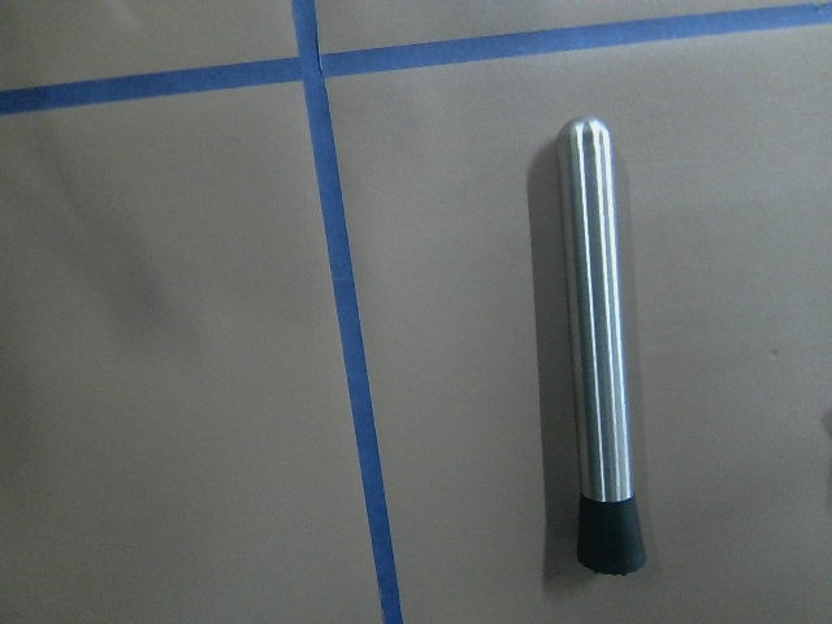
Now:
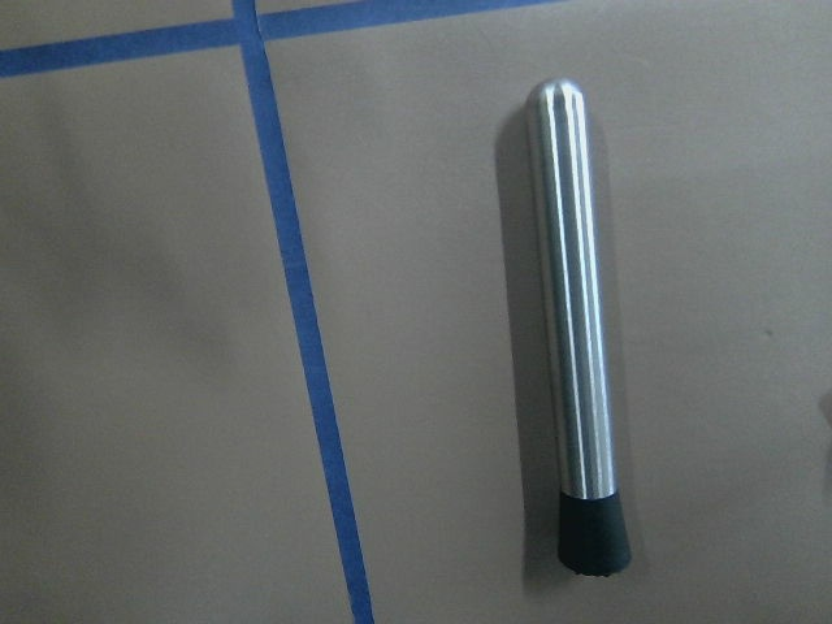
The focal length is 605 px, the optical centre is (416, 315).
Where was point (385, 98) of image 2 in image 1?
[430, 130]
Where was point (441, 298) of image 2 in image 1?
[475, 312]
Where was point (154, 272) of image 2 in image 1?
[215, 282]
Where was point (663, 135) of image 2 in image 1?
[680, 170]
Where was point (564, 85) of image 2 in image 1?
[593, 122]
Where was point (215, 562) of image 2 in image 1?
[257, 554]
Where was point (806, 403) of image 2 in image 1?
[809, 419]
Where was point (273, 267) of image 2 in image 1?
[323, 280]
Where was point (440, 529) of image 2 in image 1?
[467, 529]
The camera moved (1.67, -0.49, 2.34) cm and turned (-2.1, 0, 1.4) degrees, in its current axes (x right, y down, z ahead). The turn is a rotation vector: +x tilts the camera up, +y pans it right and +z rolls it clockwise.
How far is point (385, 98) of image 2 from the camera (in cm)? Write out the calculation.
Same point in image 1: (430, 130)
Lens distortion: small
With the camera's turn undone = (430, 130) rotated by (2.1, 0, -1.4) degrees = (425, 105)
Shift in x = 425 - 385 = 40 px
Pixels from centre = 425 - 416 = 9 px
Depth = (focal length · move right - pixels from centre · move ahead) / shift = (605 · 1.67 - 9 · 2.34) / 40 = (1010.35 - 21.06) / 40 = 989.29 / 40 = 24.7 cm
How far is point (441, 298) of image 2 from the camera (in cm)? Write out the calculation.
Same point in image 1: (475, 312)
Lens distortion: small
With the camera's turn undone = (475, 312) rotated by (2.1, 0, -1.4) degrees = (475, 288)
Shift in x = 475 - 441 = 34 px
Pixels from centre = 475 - 416 = 59 px
Depth = (focal length · move right - pixels from centre · move ahead) / shift = (605 · 1.67 - 59 · 2.34) / 34 = (1010.35 - 138.06) / 34 = 872.29 / 34 = 25.7 cm
